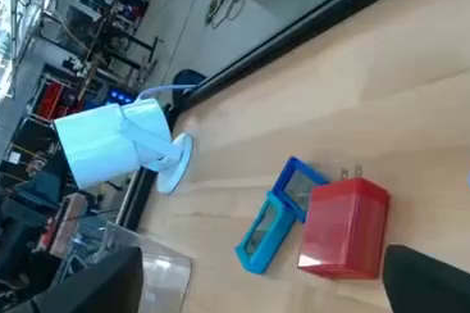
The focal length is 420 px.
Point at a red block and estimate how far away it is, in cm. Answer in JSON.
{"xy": [342, 243], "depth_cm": 23.7}
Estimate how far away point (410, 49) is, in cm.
28.6
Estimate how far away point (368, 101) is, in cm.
30.5
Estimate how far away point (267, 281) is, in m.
0.335
